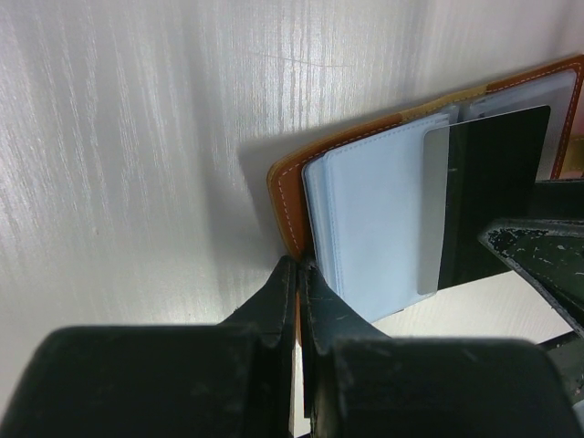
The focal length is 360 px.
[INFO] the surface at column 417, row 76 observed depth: 13.4 centimetres.
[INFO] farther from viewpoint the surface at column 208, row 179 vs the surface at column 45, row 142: The surface at column 208, row 179.
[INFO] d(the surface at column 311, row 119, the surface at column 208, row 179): 4.2 centimetres.
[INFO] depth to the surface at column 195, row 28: 10.0 centimetres.
